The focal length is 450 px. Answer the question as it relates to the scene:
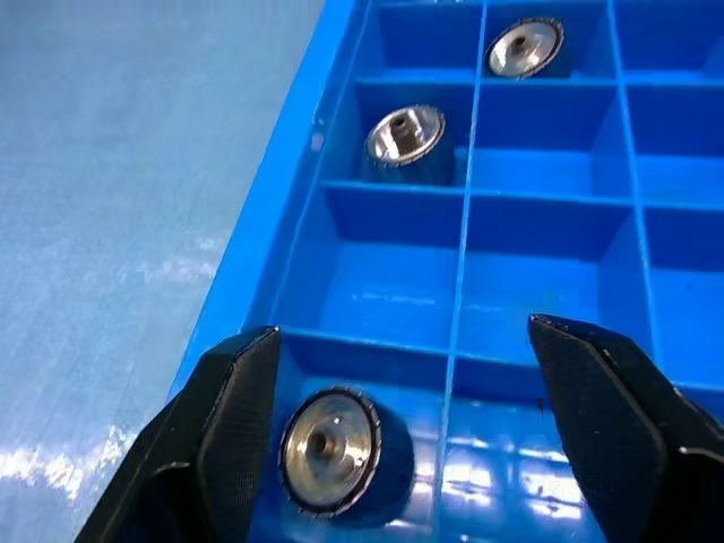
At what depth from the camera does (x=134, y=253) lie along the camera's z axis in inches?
8.58

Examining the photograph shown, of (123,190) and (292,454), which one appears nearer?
(292,454)

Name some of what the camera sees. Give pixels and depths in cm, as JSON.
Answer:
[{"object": "roller", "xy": [330, 453], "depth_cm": 11.9}]

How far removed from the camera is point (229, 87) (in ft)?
0.889

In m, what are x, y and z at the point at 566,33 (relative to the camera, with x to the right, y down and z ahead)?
(0.089, -0.107, 0.194)

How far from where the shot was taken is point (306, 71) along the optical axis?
17.5 cm

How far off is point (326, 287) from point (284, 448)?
0.225 feet

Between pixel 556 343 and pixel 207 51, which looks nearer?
pixel 556 343

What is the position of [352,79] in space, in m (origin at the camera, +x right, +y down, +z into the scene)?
(-0.005, -0.084, 0.189)

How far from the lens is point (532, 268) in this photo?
168 millimetres

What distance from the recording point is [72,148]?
0.870 ft

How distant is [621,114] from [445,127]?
0.207 ft

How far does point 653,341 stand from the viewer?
0.115 metres

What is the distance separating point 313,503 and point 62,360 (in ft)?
0.476

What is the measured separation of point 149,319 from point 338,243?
92 millimetres

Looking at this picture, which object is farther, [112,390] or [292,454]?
[112,390]

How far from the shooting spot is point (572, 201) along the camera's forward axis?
143 mm

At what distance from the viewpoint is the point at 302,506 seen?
0.115m
